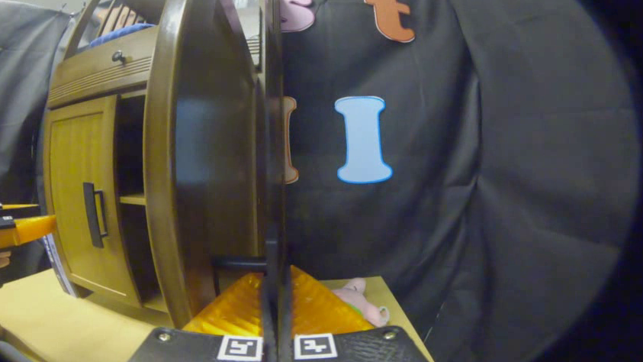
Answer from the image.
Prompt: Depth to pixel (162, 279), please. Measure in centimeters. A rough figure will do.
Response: 9 centimeters

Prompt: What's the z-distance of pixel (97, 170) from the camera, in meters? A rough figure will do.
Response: 0.24 meters

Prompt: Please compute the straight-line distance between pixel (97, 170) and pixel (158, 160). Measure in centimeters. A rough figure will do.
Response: 29 centimeters

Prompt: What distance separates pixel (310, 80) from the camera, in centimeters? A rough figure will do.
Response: 54 centimeters

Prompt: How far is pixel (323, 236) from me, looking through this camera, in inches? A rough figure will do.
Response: 23 inches

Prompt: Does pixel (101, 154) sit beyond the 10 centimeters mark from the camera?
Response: yes

